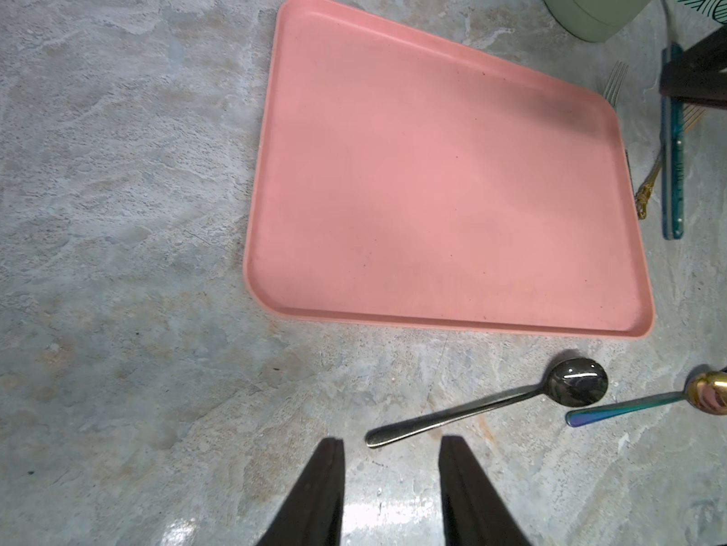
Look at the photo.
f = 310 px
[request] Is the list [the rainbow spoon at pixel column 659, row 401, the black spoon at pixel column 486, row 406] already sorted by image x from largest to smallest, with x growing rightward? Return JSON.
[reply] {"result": "yes"}
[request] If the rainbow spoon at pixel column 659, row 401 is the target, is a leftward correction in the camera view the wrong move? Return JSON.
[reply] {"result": "yes"}
